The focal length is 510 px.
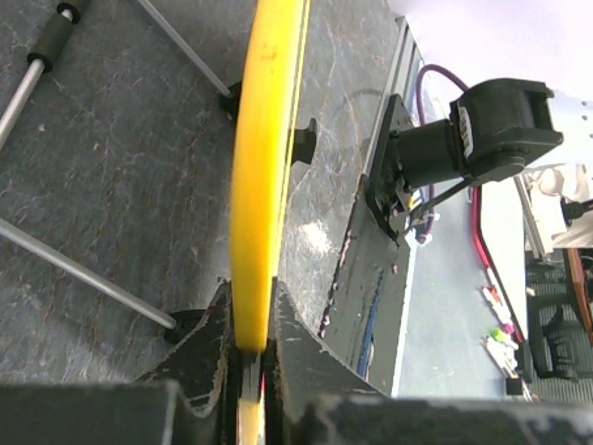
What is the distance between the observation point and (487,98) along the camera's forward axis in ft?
1.55

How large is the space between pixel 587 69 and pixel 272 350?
0.86m

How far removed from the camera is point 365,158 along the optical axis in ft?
1.65

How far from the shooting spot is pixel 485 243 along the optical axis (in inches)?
33.63

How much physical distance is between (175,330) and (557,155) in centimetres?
41.0

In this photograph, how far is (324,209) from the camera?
403mm

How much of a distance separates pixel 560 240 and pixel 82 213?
156.4cm

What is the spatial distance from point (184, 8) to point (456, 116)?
0.30 metres

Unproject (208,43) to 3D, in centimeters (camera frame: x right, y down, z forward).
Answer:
(-5.4, -11.0, 31.1)

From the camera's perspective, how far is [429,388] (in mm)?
524

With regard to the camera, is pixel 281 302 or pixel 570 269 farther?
pixel 570 269

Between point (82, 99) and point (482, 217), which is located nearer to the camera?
point (82, 99)

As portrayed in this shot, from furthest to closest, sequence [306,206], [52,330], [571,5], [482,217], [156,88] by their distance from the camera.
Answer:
[482,217], [571,5], [306,206], [156,88], [52,330]

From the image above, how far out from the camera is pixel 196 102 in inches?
11.37

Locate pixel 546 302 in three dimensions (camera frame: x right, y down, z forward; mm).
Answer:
(1329, 425, 2811)

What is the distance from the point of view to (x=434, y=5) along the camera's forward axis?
73.8 centimetres

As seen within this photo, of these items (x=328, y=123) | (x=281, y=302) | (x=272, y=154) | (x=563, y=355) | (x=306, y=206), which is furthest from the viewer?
(x=563, y=355)

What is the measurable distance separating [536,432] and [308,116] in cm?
39.4

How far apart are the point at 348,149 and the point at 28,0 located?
12.29 inches

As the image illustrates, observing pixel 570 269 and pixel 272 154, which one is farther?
pixel 570 269

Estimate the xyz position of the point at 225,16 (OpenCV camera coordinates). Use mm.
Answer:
(-47, -136, 335)

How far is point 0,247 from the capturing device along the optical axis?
173 millimetres

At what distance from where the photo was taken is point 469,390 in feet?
2.12
